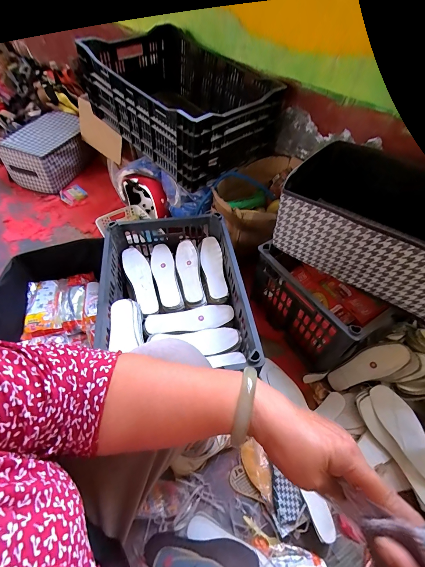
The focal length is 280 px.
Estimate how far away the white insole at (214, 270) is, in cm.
83.1
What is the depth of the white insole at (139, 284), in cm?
81.4
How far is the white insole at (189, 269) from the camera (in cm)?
81.3
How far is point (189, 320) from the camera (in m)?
0.740
